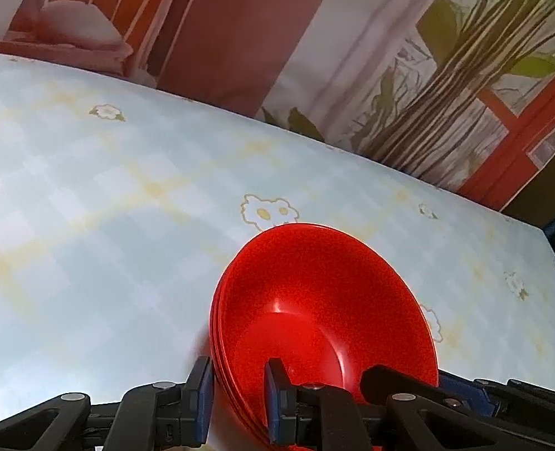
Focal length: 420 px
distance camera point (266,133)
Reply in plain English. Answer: Roughly 365 millimeters from the viewpoint.
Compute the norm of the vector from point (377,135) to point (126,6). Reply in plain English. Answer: Around 312 millimeters.
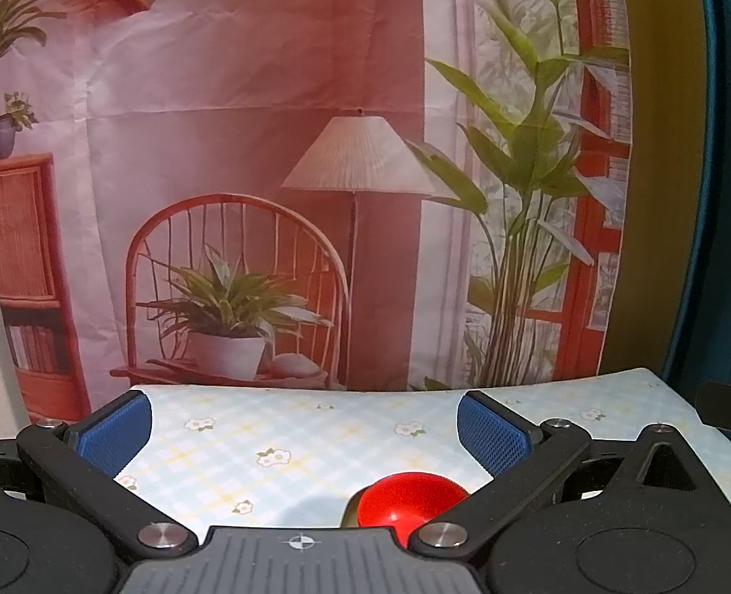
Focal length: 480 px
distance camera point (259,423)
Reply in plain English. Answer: Roughly 685 millimeters from the viewpoint.
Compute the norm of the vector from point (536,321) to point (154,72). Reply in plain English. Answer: Around 802 millimeters.
